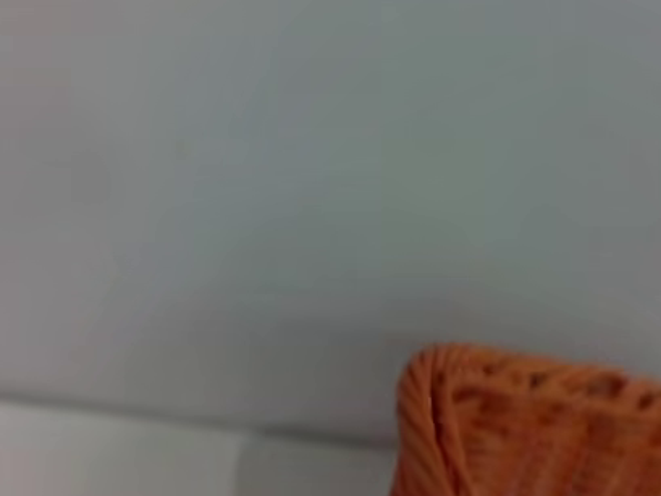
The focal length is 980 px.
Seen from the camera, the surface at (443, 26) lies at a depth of 0.273 metres.
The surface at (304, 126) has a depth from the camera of 0.296 metres.
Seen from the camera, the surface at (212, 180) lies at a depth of 0.310 metres.
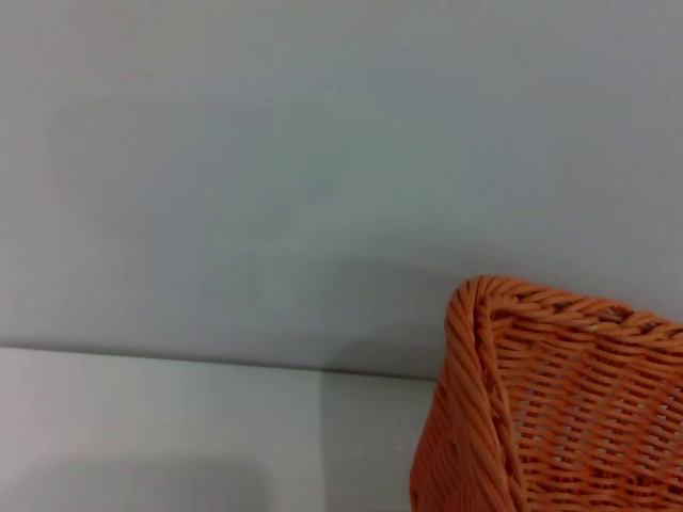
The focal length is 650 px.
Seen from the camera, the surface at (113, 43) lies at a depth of 0.250 metres.
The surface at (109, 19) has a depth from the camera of 0.246 metres.
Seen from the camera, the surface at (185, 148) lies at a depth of 0.287 metres.
